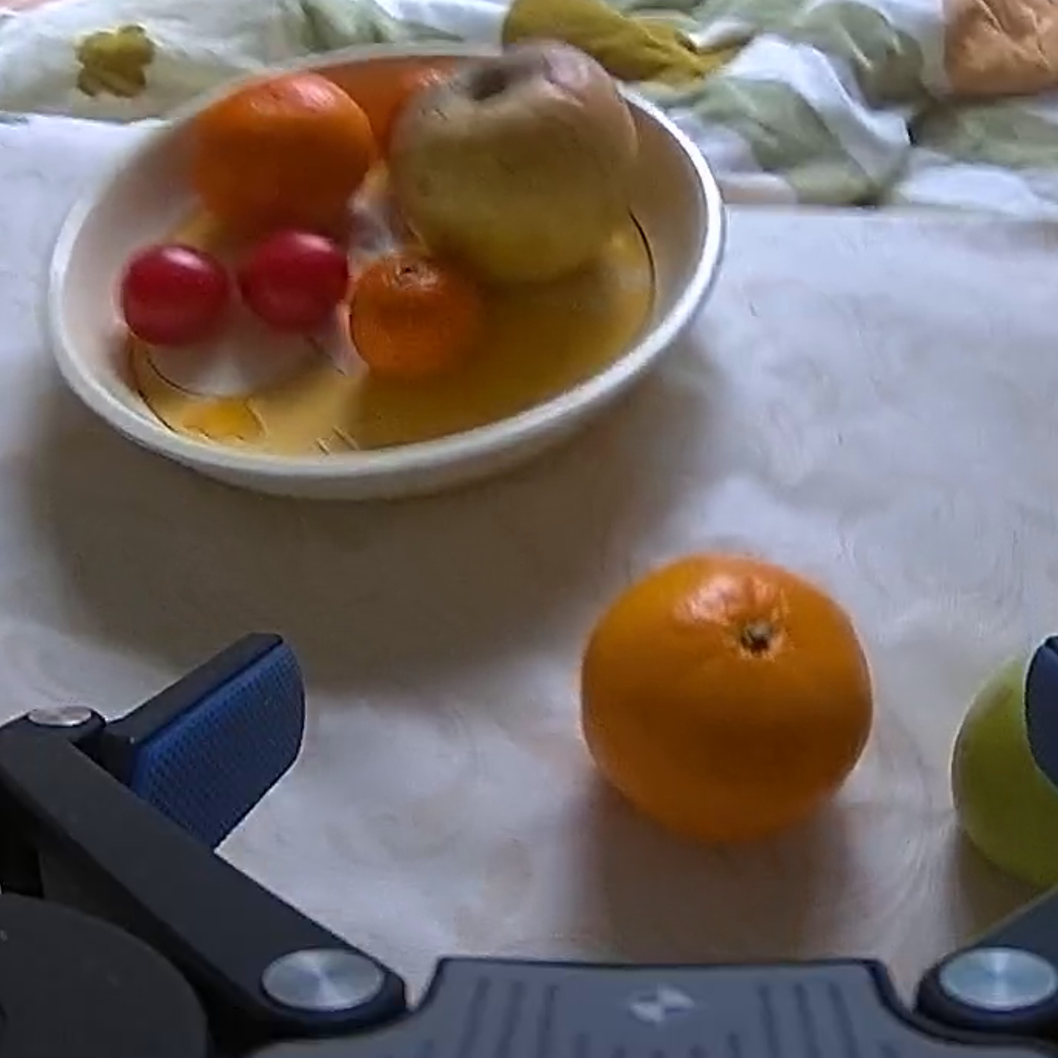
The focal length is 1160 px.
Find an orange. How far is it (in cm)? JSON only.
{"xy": [727, 693], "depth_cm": 20.2}
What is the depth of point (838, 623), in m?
0.217
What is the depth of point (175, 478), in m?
0.287
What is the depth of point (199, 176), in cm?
33.1
